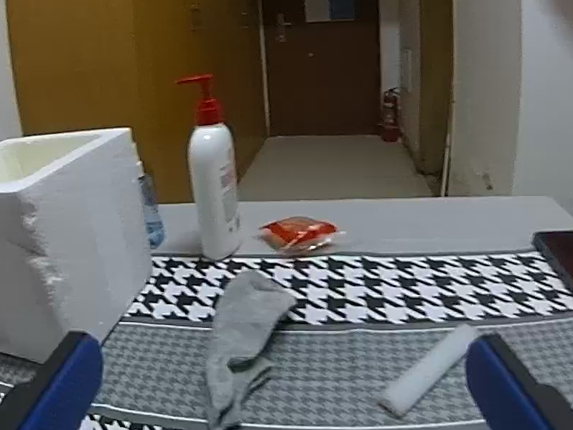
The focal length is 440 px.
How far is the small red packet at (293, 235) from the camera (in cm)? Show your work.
Real size: about 8.9 cm
Opposite edges: (261, 235), (337, 235)
Size in pixels = 337 - 261 = 76 px
Distance from the camera = focal length * real size / size in pixels = 440 * 8.9 / 76 = 51.5 cm
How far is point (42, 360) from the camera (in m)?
0.32
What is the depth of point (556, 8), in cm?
107.1
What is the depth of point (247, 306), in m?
0.34
